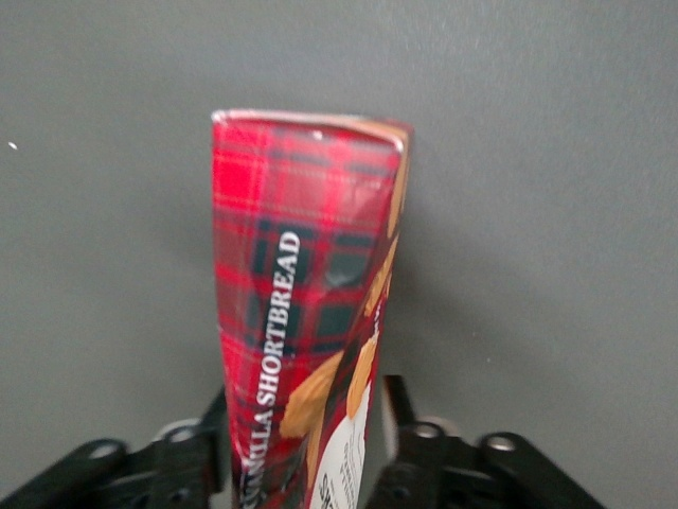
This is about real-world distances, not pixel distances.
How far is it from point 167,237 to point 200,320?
0.049 metres

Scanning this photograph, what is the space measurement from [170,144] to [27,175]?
84mm

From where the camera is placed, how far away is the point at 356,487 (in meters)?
0.186

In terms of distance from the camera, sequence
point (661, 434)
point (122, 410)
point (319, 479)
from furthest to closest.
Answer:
point (122, 410) → point (661, 434) → point (319, 479)

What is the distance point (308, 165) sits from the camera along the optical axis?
3.34 inches

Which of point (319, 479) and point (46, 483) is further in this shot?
point (319, 479)

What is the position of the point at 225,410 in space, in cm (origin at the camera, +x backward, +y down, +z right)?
(-13.0, 4.8, -3.7)

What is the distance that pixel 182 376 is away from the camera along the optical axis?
9.45 inches

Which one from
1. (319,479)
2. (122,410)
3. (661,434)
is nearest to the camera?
(319,479)

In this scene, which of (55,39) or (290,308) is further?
(55,39)

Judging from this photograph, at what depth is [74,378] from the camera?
0.251 m

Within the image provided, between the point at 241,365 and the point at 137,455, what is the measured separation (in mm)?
46

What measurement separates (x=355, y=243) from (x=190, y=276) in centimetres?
15.5

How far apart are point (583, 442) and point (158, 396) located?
24.1 centimetres

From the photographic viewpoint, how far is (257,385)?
99mm

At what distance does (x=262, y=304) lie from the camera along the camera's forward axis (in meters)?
0.093

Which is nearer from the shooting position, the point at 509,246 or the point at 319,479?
the point at 319,479

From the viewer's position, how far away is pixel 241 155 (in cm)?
8.6

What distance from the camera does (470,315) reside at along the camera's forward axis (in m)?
0.205

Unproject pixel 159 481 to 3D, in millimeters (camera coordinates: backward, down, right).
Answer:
(-88, 48, -39)

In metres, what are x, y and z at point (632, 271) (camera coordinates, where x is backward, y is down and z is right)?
(-0.187, 0.005, 0.134)

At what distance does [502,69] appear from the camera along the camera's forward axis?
0.170 m

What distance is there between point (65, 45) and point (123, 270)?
4.41 inches
